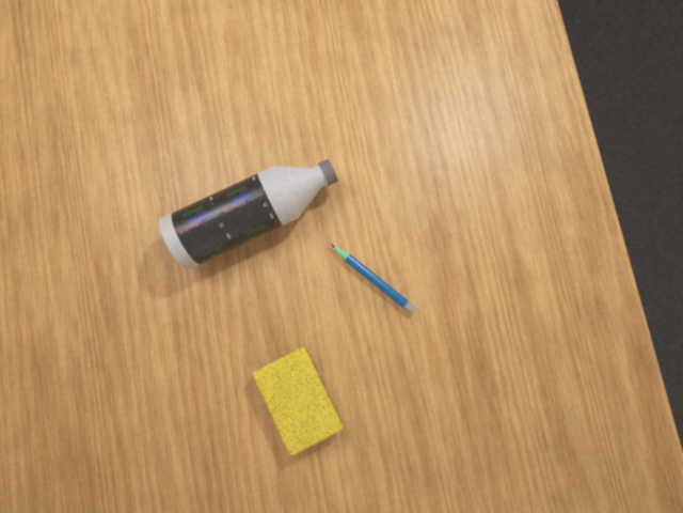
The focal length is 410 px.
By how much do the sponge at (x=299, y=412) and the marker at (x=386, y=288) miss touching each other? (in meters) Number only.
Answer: 0.112
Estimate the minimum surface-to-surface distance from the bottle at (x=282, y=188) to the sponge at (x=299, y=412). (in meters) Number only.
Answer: 0.141
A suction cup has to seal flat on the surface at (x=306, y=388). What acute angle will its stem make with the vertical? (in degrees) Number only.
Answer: 0
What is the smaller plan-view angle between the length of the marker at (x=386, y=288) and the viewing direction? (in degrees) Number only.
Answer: 52
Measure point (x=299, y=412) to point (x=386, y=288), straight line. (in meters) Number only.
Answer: 0.178
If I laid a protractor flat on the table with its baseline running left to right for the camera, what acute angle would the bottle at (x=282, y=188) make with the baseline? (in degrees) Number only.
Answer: 26
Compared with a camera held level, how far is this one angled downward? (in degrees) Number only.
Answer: 83
